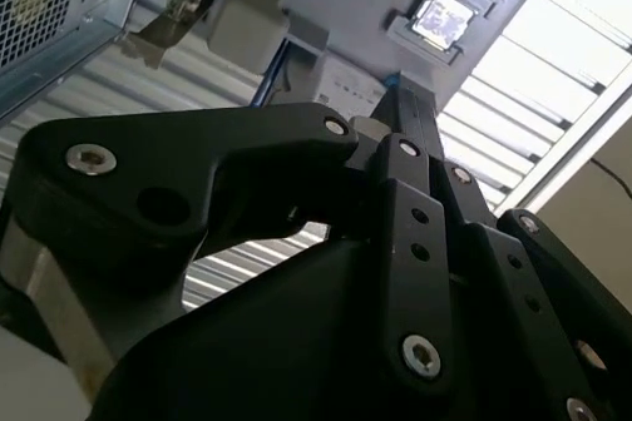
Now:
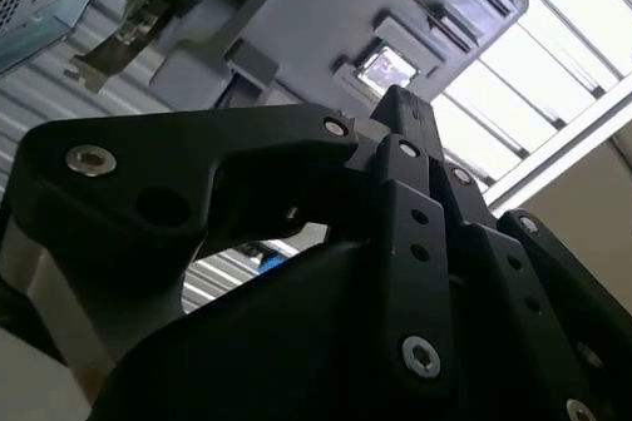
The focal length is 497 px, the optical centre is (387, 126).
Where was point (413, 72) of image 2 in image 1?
[469, 14]
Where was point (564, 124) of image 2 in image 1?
out of view
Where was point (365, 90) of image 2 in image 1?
[421, 43]
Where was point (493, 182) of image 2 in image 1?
[569, 125]
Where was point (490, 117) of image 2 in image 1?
[558, 52]
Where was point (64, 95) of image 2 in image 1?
[124, 100]
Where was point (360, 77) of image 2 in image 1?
[414, 28]
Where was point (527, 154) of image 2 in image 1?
[603, 89]
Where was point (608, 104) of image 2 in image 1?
out of view
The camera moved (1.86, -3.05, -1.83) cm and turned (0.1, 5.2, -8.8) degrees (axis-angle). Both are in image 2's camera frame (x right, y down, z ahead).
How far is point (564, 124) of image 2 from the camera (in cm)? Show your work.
Same point in image 1: out of view, so can't triangulate
Depth ~ 41.0 cm
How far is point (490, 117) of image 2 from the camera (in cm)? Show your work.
Same point in image 1: (558, 52)
Lens distortion: small
Without the rotation = (558, 52) rotated by (-0.1, -5.2, 8.8) degrees = (518, 78)
Parallax in y = 78 - 117 = -39 px
Pixels from centre = 78 - 126 = -48 px
Depth = (focal length * move down - pixels from centre * move ahead) / parallax = (497 * (-3.05) - (-48) * (-1.83)) / (-39) = (-1515.85 - 87.84) / (-39) = -1603.69 / (-39) = 41.1 cm
